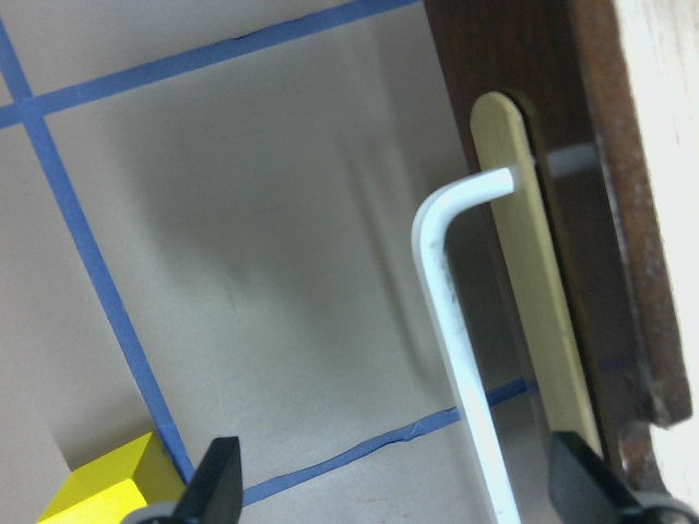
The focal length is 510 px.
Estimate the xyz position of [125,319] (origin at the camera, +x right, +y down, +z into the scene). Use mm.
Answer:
(-123, 30, 275)

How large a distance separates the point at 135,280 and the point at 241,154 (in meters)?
0.089

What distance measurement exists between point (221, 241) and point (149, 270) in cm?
4.1

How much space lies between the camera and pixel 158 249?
273mm

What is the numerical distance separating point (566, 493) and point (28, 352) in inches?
10.46

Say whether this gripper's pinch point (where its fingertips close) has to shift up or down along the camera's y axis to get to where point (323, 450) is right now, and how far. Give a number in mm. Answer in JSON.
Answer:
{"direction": "down", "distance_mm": 54}

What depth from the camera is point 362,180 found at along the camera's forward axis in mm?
288

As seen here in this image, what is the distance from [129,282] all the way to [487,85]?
8.35 inches

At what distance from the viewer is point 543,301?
0.149 metres

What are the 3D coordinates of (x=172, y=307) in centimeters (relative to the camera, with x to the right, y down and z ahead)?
(-9.9, 2.4, 27.8)

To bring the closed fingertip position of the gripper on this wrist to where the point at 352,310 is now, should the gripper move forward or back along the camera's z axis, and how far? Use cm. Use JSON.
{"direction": "forward", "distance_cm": 13.6}

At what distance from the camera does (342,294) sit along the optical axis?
29.4 cm

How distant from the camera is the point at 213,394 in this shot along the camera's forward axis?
28.8 cm

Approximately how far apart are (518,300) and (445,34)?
93 mm

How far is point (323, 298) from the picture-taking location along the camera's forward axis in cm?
29.2

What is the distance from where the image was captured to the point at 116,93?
260 millimetres

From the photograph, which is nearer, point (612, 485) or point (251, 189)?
point (612, 485)

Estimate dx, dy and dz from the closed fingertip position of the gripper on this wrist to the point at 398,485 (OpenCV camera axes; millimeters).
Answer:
(16, 80, 155)

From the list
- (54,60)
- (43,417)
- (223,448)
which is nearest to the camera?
(223,448)

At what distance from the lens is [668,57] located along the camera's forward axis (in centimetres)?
17.5

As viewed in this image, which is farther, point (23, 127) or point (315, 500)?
point (315, 500)

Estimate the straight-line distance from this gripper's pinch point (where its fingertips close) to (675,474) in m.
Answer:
0.095

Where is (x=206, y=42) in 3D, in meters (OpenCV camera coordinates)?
(-0.076, -0.116, 0.265)

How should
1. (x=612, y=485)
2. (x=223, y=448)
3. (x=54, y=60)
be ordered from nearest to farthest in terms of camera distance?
(x=612, y=485), (x=223, y=448), (x=54, y=60)

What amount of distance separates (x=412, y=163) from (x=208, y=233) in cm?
12.2

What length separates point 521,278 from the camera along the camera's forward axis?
15.8 centimetres

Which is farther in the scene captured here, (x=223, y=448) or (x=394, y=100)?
(x=394, y=100)
